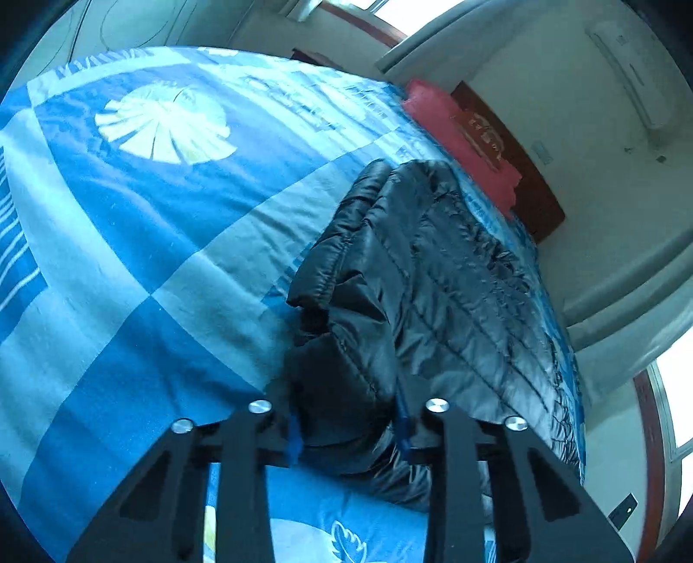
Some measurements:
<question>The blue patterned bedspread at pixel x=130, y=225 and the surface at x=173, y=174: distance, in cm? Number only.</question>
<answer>5.0</answer>
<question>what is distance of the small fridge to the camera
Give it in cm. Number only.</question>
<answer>not found</answer>
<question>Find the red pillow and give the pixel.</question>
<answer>x=454, y=131</answer>
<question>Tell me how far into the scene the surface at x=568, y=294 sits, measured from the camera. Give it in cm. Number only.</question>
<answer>101.5</answer>
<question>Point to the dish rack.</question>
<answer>dish rack not found</answer>
